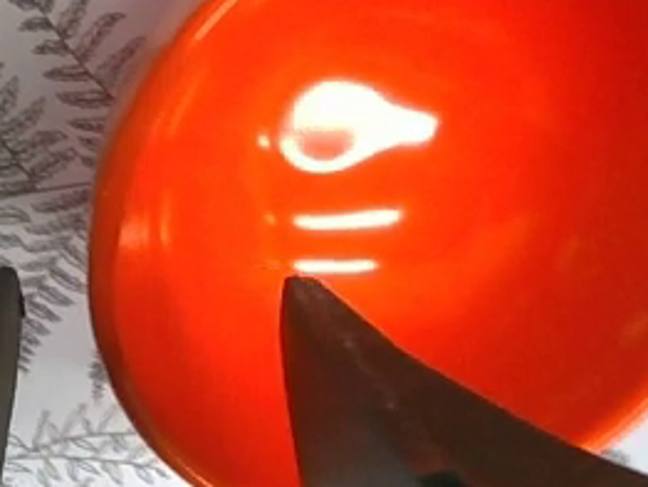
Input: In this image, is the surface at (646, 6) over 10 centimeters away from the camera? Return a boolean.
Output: True
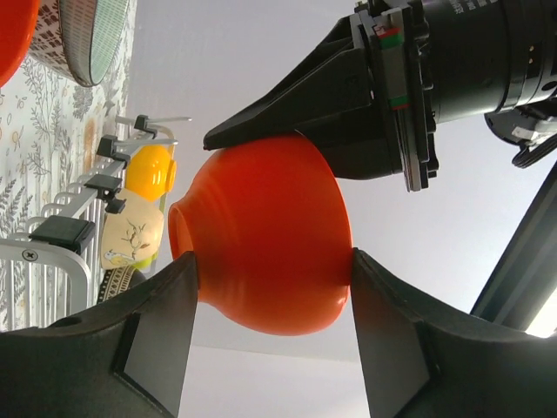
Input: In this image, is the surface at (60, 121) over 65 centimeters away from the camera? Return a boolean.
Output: False
